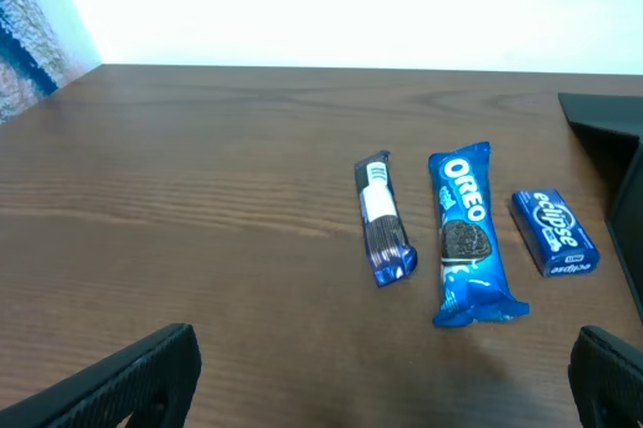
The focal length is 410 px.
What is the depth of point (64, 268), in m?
0.316
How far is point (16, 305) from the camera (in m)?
0.291
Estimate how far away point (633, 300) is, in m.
0.280
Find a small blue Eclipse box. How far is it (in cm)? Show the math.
Pixel: (566, 253)
Endpoints: (527, 244), (575, 220)
Size in the image = sqrt((575 - 527)^2 + (244 - 220)^2) = 54 px
Actual size ≈ 4.0 cm
Distance from the camera = focal length * actual size / size in the image = 410 * 4.0 / 54 = 30.4 cm
